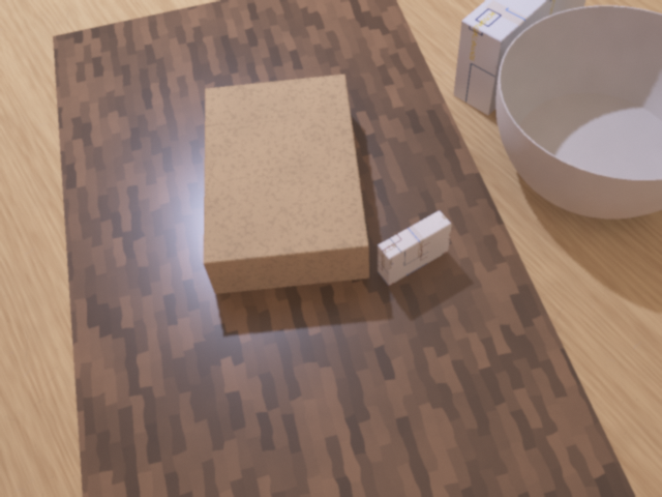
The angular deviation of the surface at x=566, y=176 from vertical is 3°.
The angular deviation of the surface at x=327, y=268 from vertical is 0°.
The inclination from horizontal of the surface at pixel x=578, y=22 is 87°.
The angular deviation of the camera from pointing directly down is 33°.
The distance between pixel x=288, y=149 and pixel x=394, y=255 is 5 inches.
